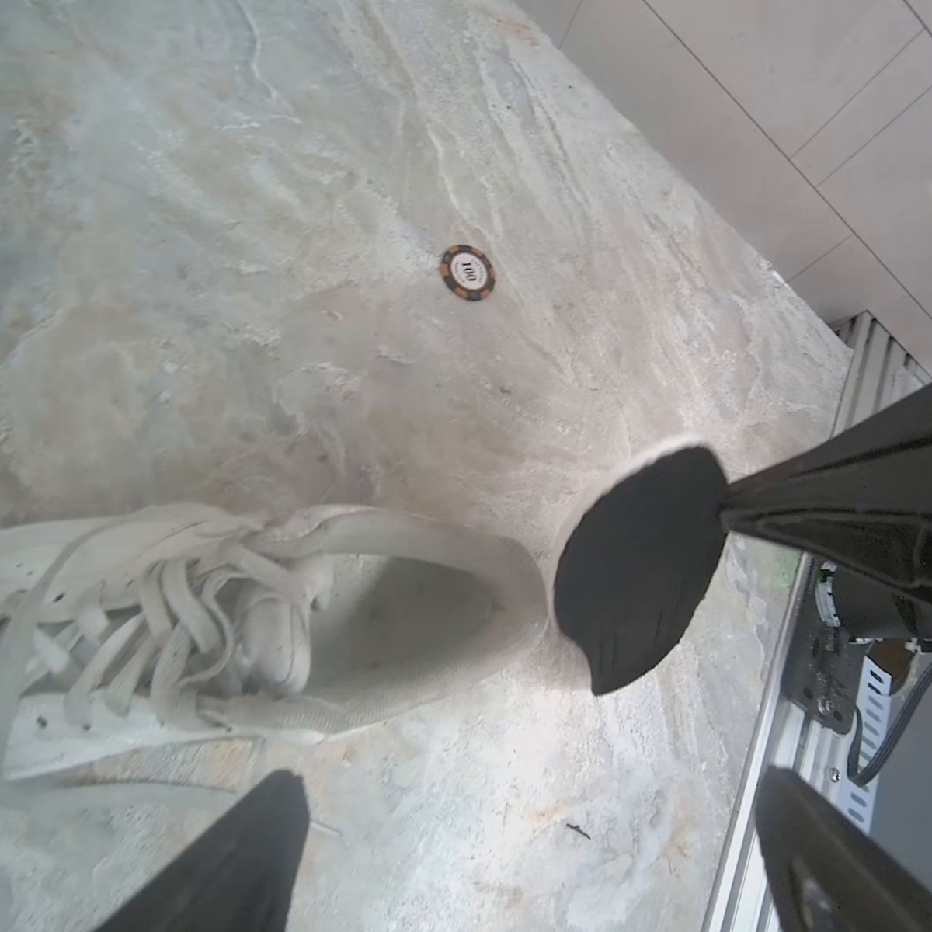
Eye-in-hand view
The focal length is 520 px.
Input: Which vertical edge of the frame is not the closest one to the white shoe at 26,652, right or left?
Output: right
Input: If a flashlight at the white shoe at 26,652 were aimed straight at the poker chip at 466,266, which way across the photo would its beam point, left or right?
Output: right
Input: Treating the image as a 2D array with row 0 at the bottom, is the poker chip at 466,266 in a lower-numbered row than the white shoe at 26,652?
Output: no
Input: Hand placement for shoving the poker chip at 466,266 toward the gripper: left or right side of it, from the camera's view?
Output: left
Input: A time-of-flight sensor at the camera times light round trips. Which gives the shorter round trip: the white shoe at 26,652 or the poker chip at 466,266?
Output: the white shoe
